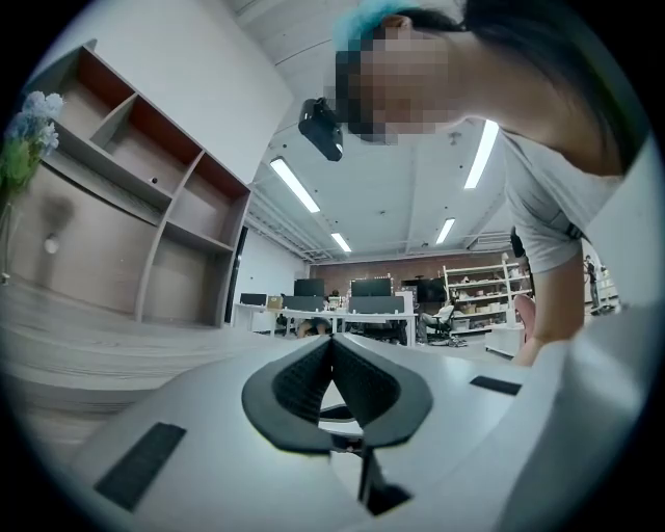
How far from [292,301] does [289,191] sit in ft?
6.798

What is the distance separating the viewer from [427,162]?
6.406 feet

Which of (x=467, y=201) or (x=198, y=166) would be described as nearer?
(x=198, y=166)

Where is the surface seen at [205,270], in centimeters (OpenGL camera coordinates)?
(-50.2, -2.5, -52.0)

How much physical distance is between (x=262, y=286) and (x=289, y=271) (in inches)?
47.22

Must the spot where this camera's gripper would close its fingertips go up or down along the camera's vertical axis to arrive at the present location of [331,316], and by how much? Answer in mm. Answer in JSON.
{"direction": "down", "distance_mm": 739}

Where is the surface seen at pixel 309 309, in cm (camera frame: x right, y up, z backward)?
(-38.9, -75.9, -257.6)

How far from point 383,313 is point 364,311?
0.960 ft

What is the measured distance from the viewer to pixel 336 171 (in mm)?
2346

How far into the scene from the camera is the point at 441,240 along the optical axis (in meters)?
3.600

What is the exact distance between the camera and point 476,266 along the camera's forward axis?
394.5cm

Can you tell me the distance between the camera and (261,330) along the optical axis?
11.964ft

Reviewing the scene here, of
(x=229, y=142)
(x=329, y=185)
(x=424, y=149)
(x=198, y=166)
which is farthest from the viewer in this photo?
(x=329, y=185)

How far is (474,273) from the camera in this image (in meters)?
3.891

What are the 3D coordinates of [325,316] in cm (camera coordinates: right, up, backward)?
(-9.8, -80.1, -233.3)

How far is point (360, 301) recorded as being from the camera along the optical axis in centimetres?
231.6

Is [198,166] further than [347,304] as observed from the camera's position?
No

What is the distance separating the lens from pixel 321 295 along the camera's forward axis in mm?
2678

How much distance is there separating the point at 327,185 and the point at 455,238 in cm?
405.9

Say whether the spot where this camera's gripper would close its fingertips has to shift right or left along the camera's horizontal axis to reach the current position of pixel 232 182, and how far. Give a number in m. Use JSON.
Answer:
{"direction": "left", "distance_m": 0.419}

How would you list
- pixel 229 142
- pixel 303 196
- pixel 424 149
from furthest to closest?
1. pixel 303 196
2. pixel 424 149
3. pixel 229 142

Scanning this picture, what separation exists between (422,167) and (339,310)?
2674 mm

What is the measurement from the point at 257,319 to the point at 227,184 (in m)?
3.789

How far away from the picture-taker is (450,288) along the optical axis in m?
3.931

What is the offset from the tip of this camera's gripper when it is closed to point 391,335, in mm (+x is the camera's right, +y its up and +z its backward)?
(1131, -1313, -2652)

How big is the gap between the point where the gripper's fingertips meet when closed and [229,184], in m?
0.735

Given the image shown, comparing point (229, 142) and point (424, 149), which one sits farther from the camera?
point (424, 149)
